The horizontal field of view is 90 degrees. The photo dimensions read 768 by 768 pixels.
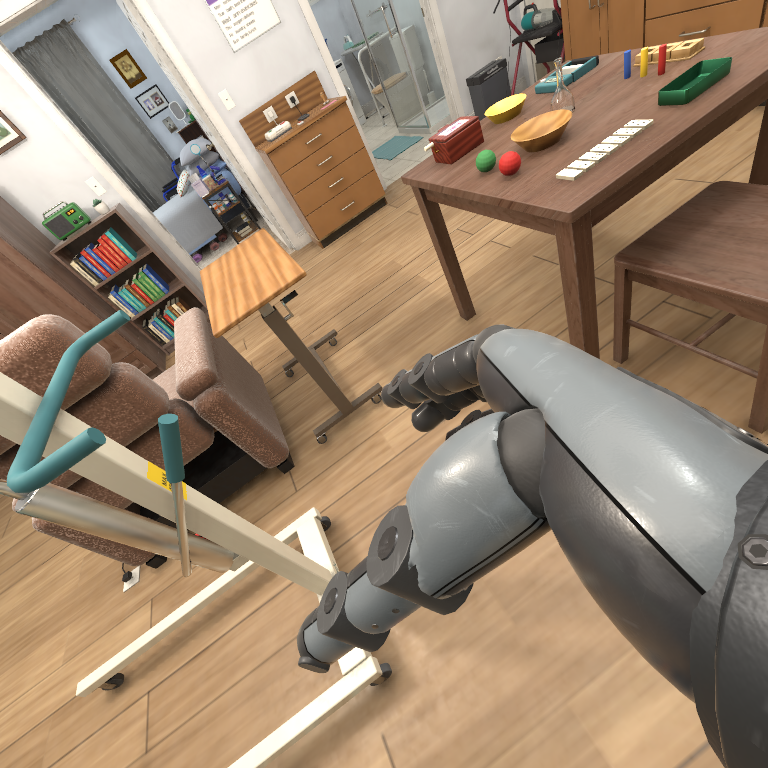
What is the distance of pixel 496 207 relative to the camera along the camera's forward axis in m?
1.162

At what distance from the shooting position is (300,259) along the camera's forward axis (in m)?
3.462

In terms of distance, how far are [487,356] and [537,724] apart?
117.9cm

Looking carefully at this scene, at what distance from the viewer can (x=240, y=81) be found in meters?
2.844

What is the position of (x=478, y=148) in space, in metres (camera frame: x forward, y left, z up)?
(1.348, -0.334, 0.833)

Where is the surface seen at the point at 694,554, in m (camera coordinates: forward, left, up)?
(0.050, -0.040, -0.022)

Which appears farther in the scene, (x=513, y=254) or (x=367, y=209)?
(x=367, y=209)

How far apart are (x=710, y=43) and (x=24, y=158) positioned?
3.720m

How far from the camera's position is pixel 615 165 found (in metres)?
0.912

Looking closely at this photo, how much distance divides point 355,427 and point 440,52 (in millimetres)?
3497

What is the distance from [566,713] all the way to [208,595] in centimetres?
117.0

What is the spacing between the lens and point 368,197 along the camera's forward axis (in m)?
3.266

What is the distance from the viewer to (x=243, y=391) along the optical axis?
168.9cm

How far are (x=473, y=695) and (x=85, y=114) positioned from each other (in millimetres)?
7242

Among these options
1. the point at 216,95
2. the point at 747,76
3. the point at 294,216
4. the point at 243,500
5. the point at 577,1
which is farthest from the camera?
the point at 294,216

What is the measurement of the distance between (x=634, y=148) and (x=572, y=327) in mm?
472

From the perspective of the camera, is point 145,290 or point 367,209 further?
point 367,209

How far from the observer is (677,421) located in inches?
2.55

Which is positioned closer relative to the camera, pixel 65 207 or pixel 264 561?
pixel 264 561

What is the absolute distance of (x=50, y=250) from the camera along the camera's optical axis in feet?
8.977

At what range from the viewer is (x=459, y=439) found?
9.2 cm

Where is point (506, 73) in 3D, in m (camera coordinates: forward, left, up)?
(3.369, -1.083, 2.746)

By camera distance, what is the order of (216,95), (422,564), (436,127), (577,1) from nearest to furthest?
(422,564) < (577,1) < (216,95) < (436,127)
